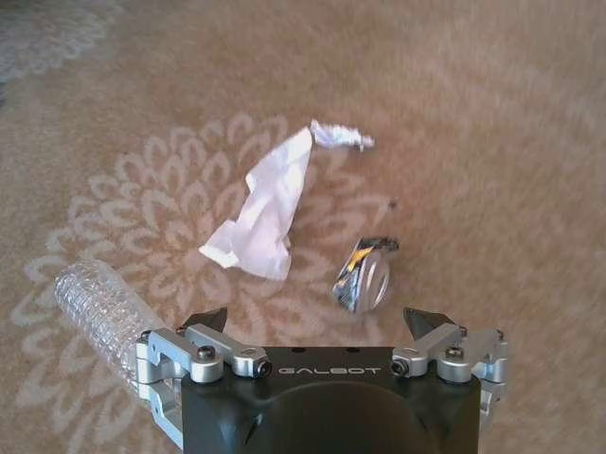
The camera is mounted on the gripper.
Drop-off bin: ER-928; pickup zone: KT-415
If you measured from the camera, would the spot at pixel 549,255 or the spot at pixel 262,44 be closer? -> The spot at pixel 549,255.
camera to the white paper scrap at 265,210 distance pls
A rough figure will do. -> 0.39 m.
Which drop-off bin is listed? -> The drop-off bin is ER-928.
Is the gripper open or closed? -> It is open.
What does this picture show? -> A robot gripper is over a tan patterned carpet with bits of litter on it, including crumpled pale paper, a shiny wrapper and a clear ridged plastic item.
